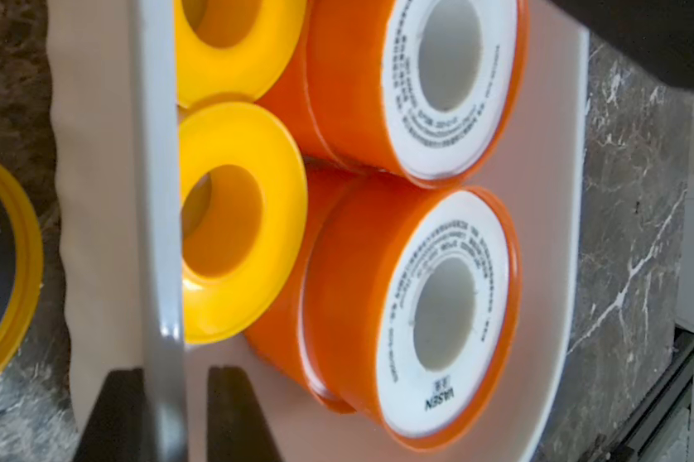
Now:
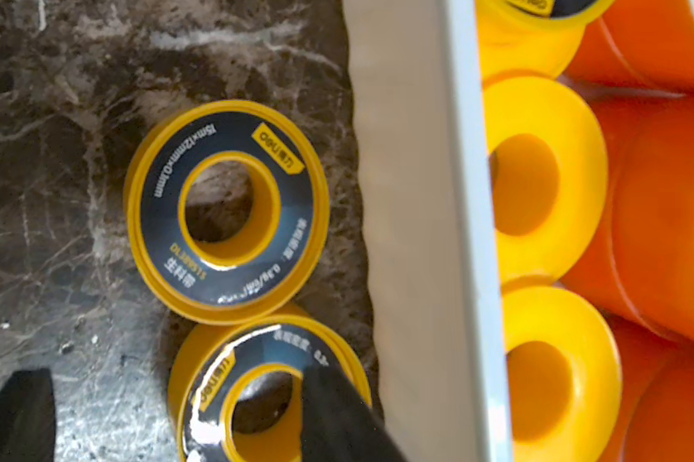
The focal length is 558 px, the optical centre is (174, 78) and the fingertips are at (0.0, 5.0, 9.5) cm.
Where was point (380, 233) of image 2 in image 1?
[63, 41]
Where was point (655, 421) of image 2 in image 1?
[333, 242]
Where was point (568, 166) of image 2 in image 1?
out of view
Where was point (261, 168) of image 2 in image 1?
out of view
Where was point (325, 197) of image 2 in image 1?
out of view
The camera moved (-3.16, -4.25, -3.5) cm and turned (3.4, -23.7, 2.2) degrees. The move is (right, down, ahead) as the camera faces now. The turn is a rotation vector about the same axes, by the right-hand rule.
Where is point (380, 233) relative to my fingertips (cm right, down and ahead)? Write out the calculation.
Match in image 1: (63, 41)
Lens distortion: small
Corrected for the turn = (63, 41) rotated by (-3.4, 23.7, -2.2) degrees = (296, 74)
Parallax in y = 74 - 233 = -159 px
Pixels from centre = 74 - 78 = -4 px
Depth = (focal length * move down - pixels from centre * move ahead) / parallax = (558 * (-4.25) - (-4) * (-3.5)) / (-159) = (-2371.5 - 14) / (-159) = -2385.5 / (-159) = 15.0 cm
Right of the camera ~ 5.6 cm
Down from the camera ~ 3.9 cm
From the fingertips = (right, down, depth) - fingertips = (5.6, 3.9, 15.0) - (0.0, 5.0, 9.5) = (5.6, -1.1, 5.5) cm
Would the fingertips close on that exact spot? no
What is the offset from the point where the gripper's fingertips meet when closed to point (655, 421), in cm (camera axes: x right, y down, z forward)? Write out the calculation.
Match in image 1: (333, 242)
Lens distortion: small, but non-square pixels can throw off triangulation
Depth by eye ~ 16.2 cm
Right of the camera ~ 14.1 cm
Down from the camera ~ 9.3 cm
From the fingertips = (right, down, depth) - fingertips = (14.1, 9.3, 16.2) - (0.0, 5.0, 9.5) = (14.1, 4.3, 6.7) cm
Would the fingertips close on that exact spot? no
